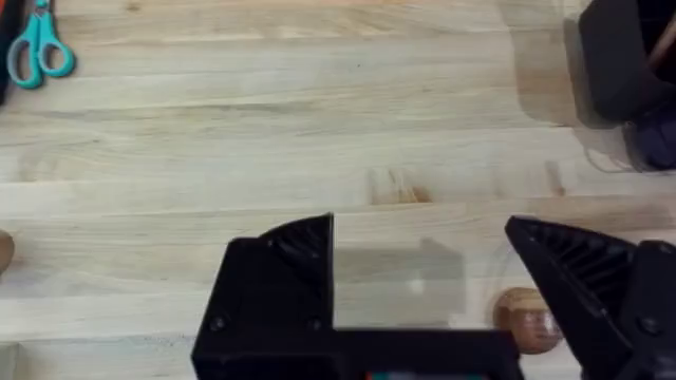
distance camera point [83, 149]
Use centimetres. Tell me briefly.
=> The depth is 48.3 cm.
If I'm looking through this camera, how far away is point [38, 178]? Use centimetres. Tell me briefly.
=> Point [38, 178] sits about 47.5 cm away.
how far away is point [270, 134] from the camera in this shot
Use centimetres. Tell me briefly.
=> About 48.8 cm from the camera.
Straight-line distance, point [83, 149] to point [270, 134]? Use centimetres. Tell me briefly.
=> I get 23.5 cm.
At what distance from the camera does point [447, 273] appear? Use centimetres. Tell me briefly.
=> It's about 45.1 cm away.
